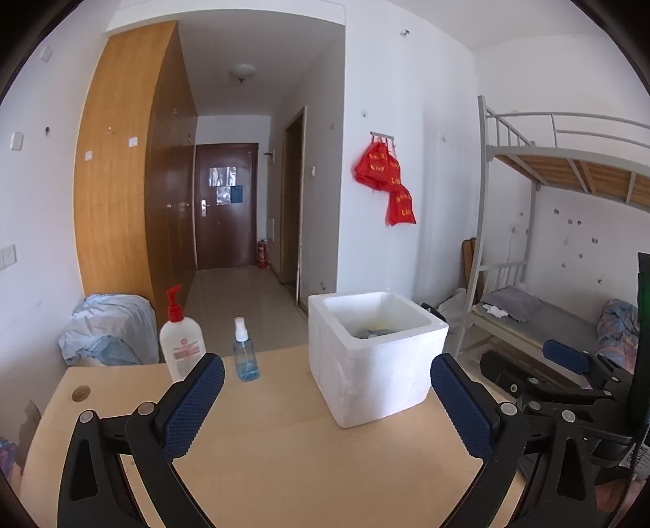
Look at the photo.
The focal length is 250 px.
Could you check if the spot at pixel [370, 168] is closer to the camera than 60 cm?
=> Nope.
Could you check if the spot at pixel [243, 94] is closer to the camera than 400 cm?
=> Yep.
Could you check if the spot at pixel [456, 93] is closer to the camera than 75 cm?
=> Nope.
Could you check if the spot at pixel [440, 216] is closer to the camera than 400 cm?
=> Yep.
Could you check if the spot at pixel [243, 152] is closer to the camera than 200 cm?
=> Nope.
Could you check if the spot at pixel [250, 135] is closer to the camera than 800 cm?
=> Yep.
